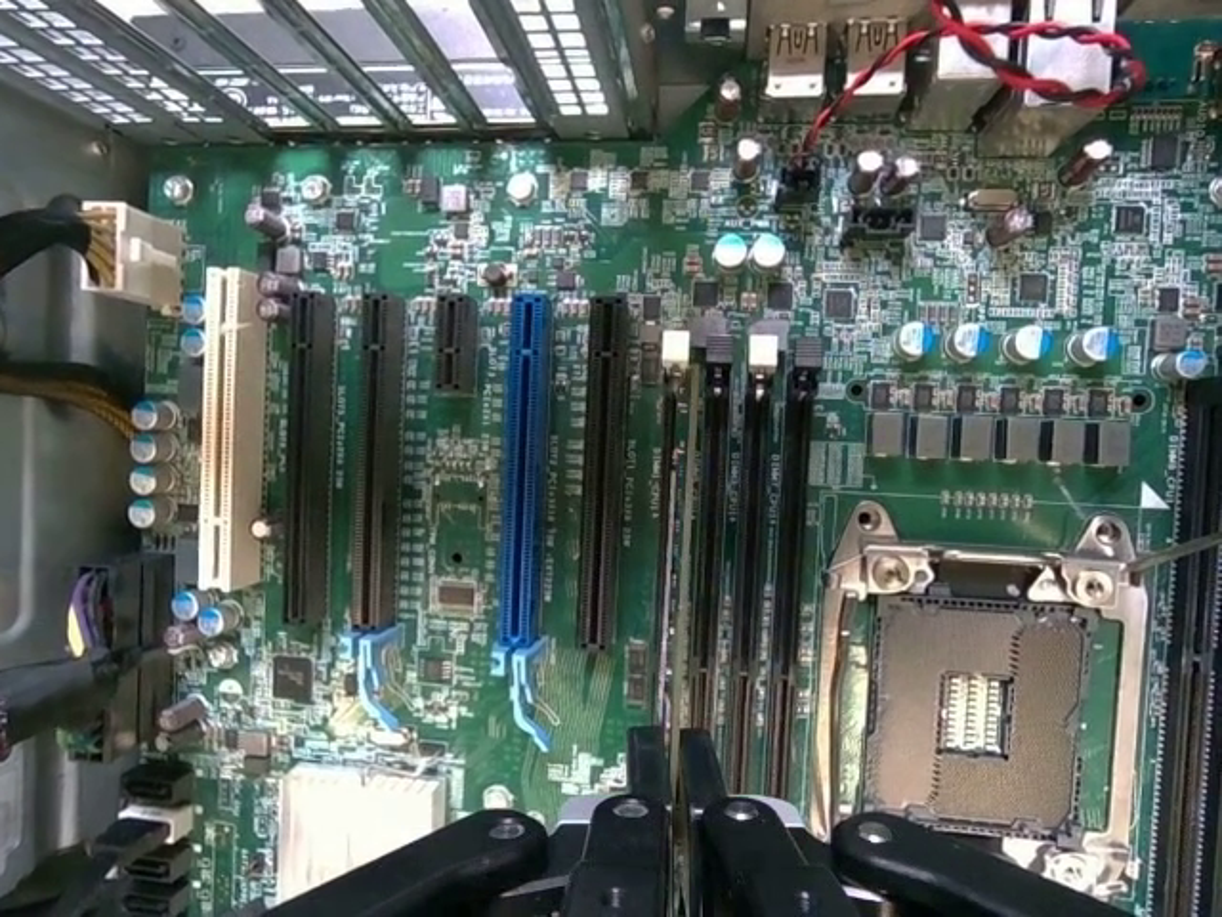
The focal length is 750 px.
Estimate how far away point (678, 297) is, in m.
0.20
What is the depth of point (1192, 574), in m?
0.18
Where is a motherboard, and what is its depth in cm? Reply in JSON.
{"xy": [736, 434], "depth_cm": 19.4}
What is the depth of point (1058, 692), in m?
0.18
